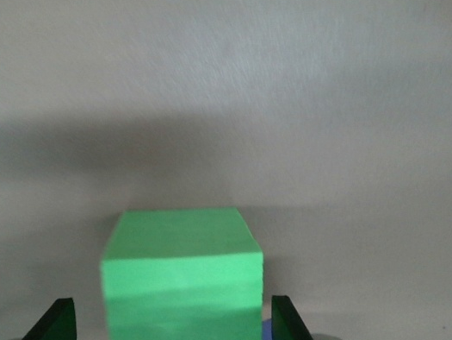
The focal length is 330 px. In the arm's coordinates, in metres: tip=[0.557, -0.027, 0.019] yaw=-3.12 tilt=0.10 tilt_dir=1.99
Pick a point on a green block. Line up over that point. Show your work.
Green block: pixel (181, 298)
Going straight down, the gripper lands at: (173, 303)
Offset right in the image ≈ 0.004 m
Offset up in the image ≈ 0.027 m
Image right, in the arm's axes = (cos(yaw), sin(yaw)) = (cos(-3.12), sin(-3.12)) = (-1.000, -0.022)
Image up, in the arm's axes = (-sin(yaw), cos(yaw)) = (0.022, -1.000)
Move = offset right × image right + offset up × image up = 0.004 × (-1.000, -0.022) + 0.027 × (0.022, -1.000) = (-0.003, -0.027) m
Goal = tip + move = (0.557, -0.027) + (-0.003, -0.027) = (0.554, -0.054) m
Distance to move = √((-0.003)² + (-0.027)²) = 0.027 m
Lined up already (within 0.02 m)? 0.027 ≥ 0.02, so no
